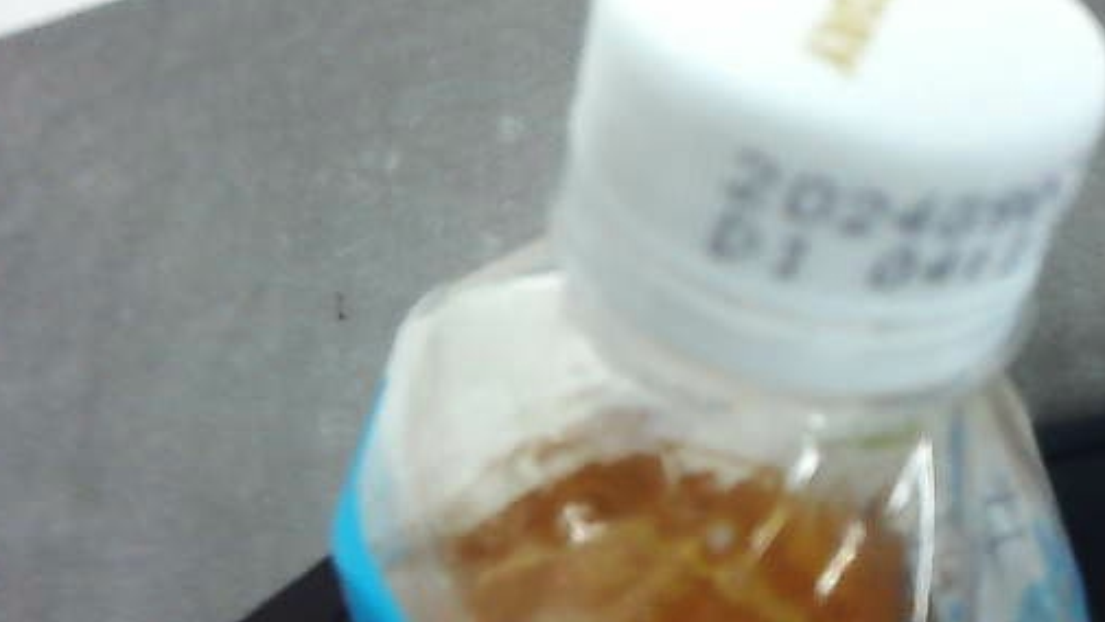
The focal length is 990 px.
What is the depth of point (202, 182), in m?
0.534
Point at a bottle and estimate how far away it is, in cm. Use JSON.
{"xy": [712, 531], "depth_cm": 16.5}
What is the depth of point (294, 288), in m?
0.483
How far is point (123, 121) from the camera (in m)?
0.574
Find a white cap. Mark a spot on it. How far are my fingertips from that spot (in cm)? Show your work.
Where the fingertips would meet: at (661, 514), depth ≈ 12.3 cm
White cap: at (843, 104), depth ≈ 49.0 cm
Forward = object depth - fingertip depth = 49.0 - 12.3 = 36.7 cm
Right of the fingertips ≈ 9.3 cm
Down from the fingertips ≈ -11.4 cm
Total distance = √(forward² + right² + down²) = √(36.7² + 9.3² + (-11.4)²) = 39.5 cm
